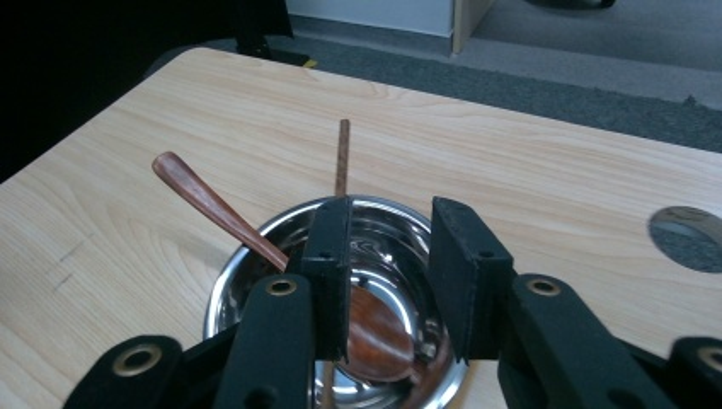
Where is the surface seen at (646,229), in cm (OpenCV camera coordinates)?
(18.7, 1.6, 23.9)

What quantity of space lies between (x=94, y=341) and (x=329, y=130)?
239mm

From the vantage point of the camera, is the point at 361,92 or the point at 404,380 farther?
the point at 361,92

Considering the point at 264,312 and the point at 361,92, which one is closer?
the point at 264,312

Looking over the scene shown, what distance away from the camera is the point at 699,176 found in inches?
10.17

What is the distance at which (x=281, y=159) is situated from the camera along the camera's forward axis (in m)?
0.328

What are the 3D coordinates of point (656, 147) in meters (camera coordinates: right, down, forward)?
(0.226, -0.043, 0.279)

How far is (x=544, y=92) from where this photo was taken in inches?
47.91

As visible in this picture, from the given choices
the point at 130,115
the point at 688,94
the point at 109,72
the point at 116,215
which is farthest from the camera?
the point at 109,72

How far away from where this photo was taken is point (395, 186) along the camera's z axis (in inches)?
11.44

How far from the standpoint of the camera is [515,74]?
129.8cm

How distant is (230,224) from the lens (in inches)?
8.26

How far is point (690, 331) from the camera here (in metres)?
0.199

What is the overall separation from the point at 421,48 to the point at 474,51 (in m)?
0.205

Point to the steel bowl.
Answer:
(256, 273)

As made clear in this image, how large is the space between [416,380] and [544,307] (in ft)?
0.449

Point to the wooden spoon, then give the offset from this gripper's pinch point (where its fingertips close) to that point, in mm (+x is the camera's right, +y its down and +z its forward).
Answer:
(213, 208), offset (-92, -4, 99)

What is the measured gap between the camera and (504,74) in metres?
1.306

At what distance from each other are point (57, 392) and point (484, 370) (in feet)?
0.844
